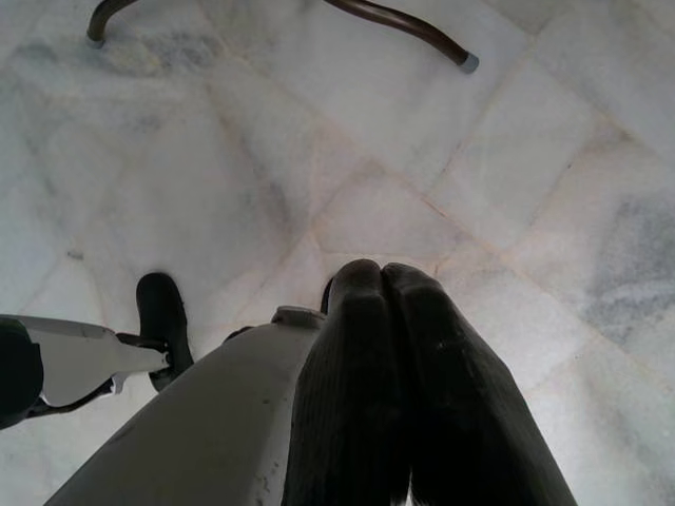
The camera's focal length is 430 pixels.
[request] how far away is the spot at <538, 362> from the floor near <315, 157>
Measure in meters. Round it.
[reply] 0.45 m
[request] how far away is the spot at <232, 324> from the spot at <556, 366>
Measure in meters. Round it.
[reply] 0.49 m
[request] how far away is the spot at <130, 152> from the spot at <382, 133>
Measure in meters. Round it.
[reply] 0.42 m
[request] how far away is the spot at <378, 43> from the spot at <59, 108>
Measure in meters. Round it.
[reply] 0.55 m
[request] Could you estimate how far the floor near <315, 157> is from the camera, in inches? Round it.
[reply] 26 in
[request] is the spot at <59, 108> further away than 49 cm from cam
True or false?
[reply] true
